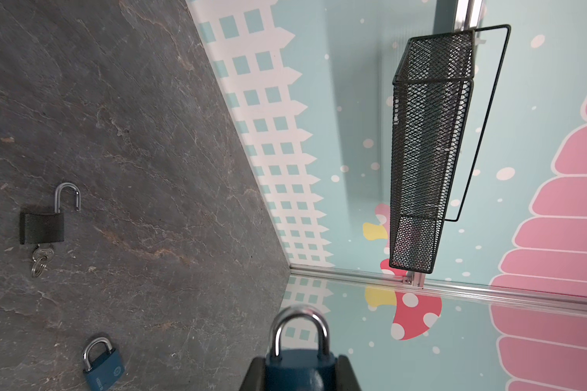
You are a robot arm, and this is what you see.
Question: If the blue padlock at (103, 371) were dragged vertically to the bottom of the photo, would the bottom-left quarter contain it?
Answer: yes

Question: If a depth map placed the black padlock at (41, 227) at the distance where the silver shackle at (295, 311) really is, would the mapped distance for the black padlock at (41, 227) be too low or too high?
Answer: too low

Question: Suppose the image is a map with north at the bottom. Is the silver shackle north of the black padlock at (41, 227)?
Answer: yes

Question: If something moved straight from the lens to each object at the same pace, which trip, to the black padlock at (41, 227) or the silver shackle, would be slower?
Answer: the black padlock

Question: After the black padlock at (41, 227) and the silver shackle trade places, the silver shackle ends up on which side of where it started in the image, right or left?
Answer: left

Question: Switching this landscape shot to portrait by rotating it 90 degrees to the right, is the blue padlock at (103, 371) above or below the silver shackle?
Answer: above

